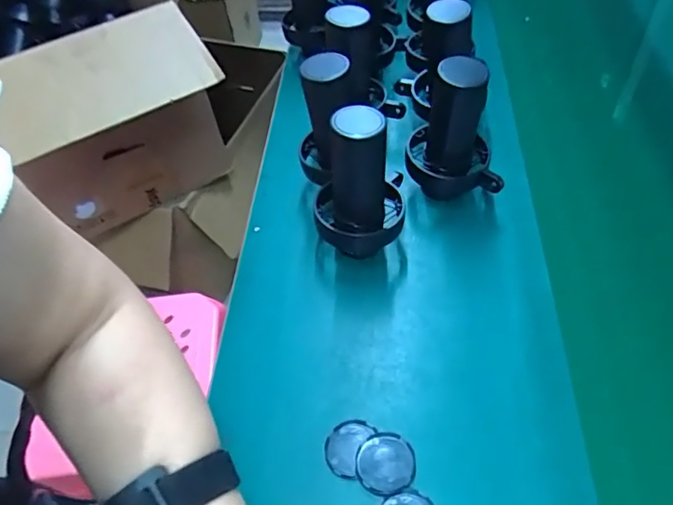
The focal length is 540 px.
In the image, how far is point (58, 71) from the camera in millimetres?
844

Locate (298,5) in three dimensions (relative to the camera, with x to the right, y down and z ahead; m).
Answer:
(-0.057, -0.374, 0.823)

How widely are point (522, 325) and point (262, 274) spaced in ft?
0.96

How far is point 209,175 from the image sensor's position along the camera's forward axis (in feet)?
4.16

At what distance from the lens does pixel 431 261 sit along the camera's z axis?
605 mm

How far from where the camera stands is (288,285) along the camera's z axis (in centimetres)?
61.5

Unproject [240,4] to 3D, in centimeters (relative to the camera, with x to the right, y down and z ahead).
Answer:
(-36.5, -95.1, 209.9)

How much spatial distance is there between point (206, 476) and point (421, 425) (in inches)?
9.85

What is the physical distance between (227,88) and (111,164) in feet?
2.37

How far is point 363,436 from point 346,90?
34.0 centimetres

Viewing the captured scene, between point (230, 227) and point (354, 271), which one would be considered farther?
point (230, 227)

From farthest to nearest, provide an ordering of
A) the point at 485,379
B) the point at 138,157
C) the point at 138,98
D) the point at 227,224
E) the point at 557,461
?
the point at 227,224 → the point at 138,157 → the point at 138,98 → the point at 485,379 → the point at 557,461

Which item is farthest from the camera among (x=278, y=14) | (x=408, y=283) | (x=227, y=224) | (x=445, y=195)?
(x=278, y=14)

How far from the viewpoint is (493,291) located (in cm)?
58.5

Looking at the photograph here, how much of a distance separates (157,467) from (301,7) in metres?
0.73

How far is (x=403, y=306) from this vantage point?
56.8 cm

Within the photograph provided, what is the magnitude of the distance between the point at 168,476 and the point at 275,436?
0.23m

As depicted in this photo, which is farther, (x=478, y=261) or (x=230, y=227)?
(x=230, y=227)

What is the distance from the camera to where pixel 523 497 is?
45.3cm

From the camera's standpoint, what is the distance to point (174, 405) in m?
0.29

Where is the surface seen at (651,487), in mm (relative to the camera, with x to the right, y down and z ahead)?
(898, 669, 1475)

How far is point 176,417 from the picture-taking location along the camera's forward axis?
0.929 feet

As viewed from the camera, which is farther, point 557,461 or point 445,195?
point 445,195
